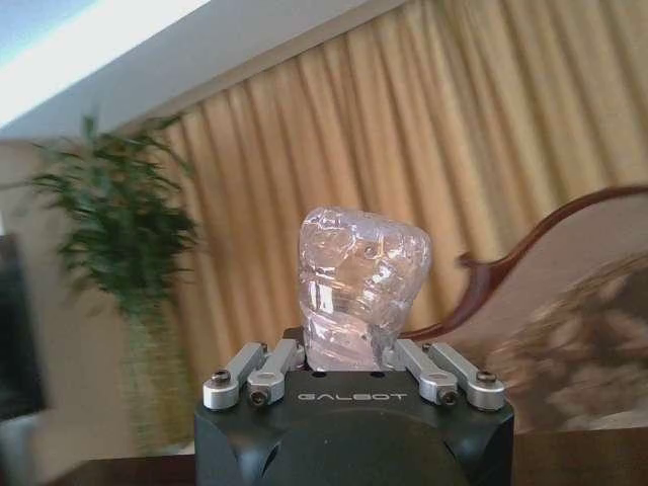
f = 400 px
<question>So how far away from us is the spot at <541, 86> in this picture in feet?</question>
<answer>roughly 6.3 ft</answer>
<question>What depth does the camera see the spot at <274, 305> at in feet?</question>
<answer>roughly 8.1 ft</answer>
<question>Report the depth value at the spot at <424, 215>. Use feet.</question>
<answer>roughly 7.0 ft</answer>
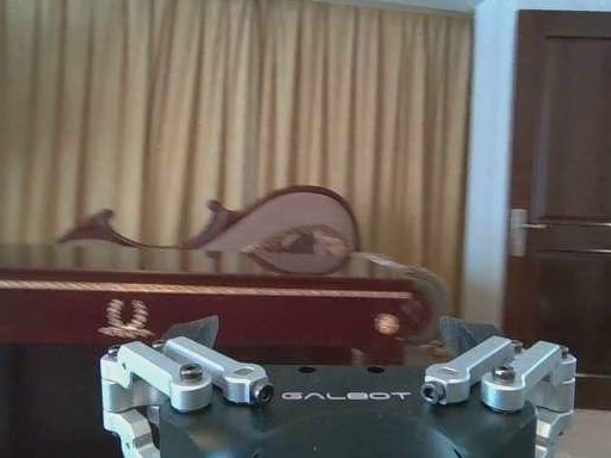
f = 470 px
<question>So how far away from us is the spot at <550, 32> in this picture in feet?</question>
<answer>roughly 7.5 ft</answer>
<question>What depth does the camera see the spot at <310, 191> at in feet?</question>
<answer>roughly 8.5 ft</answer>
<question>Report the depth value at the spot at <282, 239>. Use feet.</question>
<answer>roughly 7.6 ft</answer>
